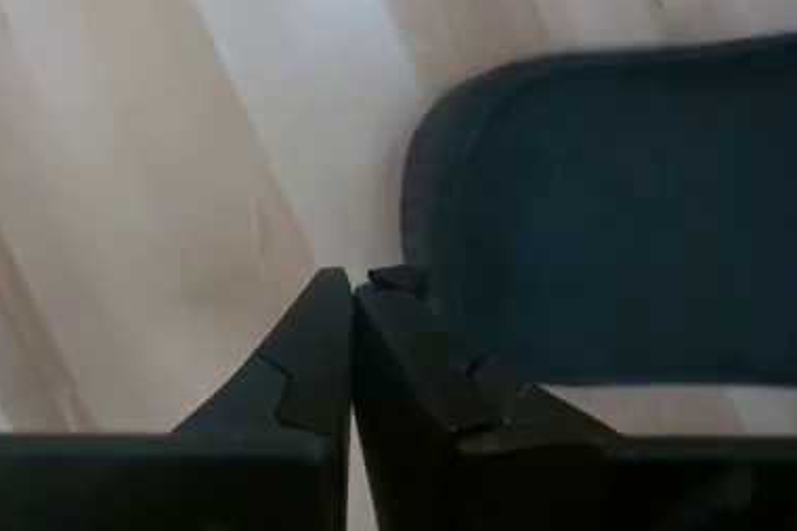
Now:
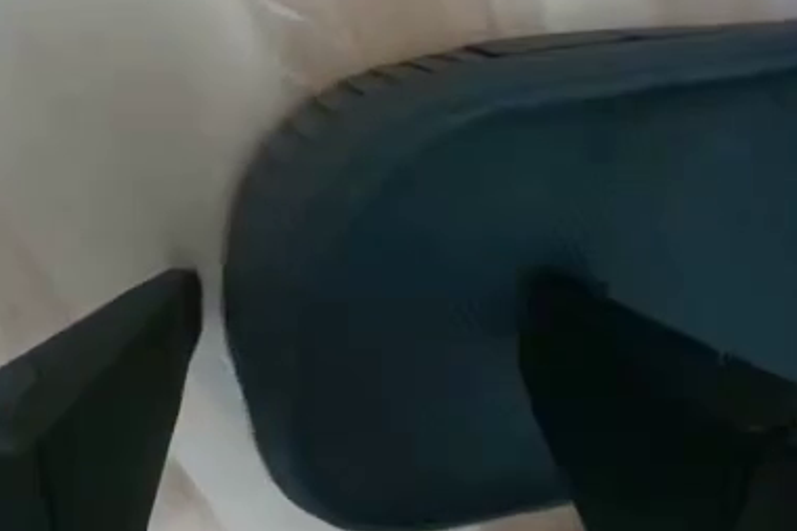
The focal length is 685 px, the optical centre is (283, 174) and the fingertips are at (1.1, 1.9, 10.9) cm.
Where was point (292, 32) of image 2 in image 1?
[425, 55]
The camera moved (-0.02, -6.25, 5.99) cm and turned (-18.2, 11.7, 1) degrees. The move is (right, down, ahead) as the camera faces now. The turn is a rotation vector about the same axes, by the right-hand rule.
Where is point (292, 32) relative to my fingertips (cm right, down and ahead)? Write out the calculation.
Same point in image 1: (425, 55)
Lens distortion: small
Corrected for the turn = (425, 55) rotated by (18.2, -11.7, -1) degrees = (286, -188)
Shift in y = -188 − 32 = -220 px
Pixels from centre = -188 − 174 = -362 px
Depth = (focal length × move down − pixels from centre × move ahead) / shift = (685 × (-6.25) − (-362) × 5.99) / (-220) = (-4281.25 − (-2168.38)) / (-220) = -2112.87 / (-220) = 9.6 cm
Right of the camera = (x − centre x) × depth / focal length = (292 − 283) × 9.6 / 685 = 0.1 cm
Down from the camera = (y − centre y) × depth / focal length = (32 − 174) × 9.6 / 685 = -2.0 cm
From the fingertips = (right, down, depth) − fingertips = (0.1, -2.0, 9.6) − (1.1, 1.9, 10.9) = (-1.0, -3.9, -1.3) cm
Between the fingers? no
